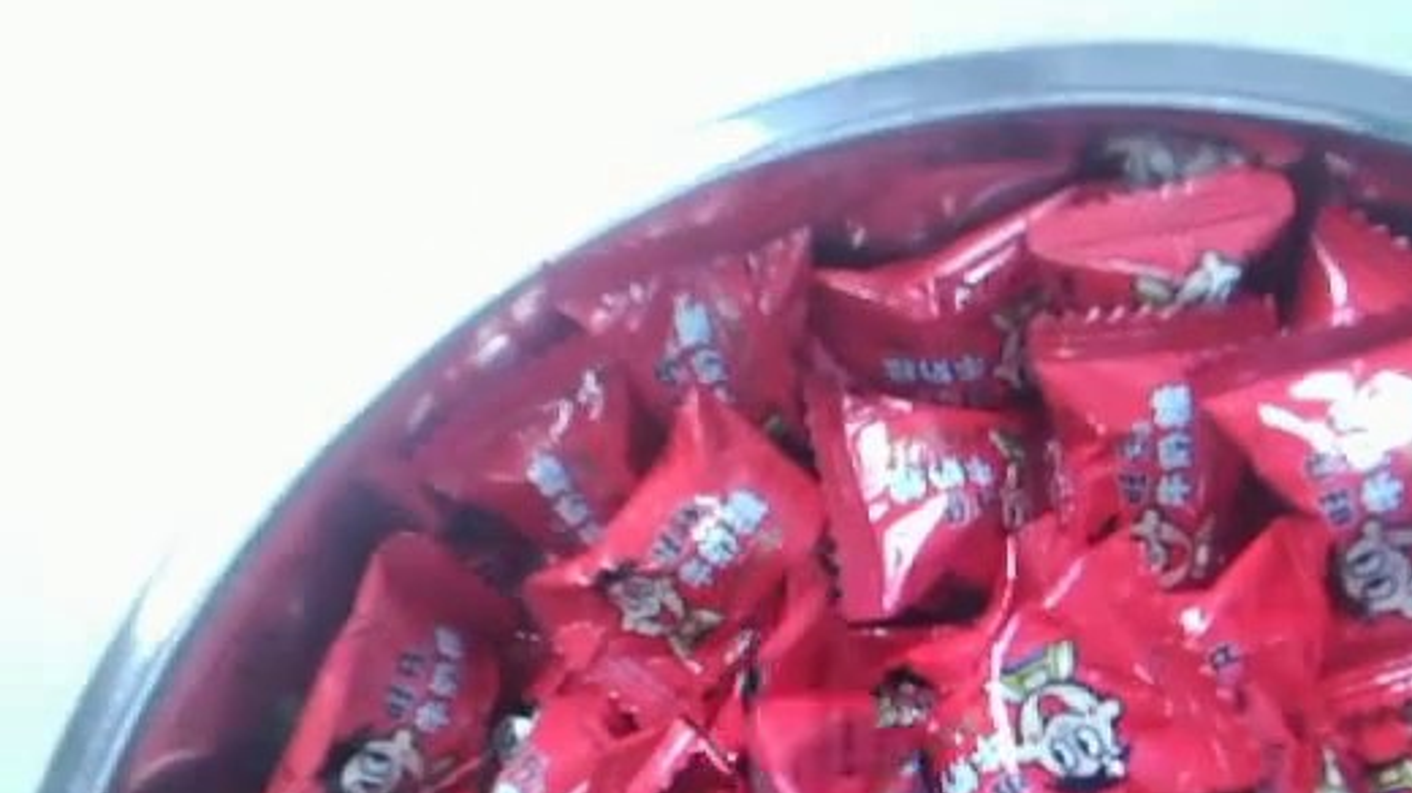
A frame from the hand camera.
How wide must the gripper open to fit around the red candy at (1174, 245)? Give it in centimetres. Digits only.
1.4

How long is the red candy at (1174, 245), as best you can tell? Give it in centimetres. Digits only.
2.8

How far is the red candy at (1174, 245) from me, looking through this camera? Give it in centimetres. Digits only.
15.5

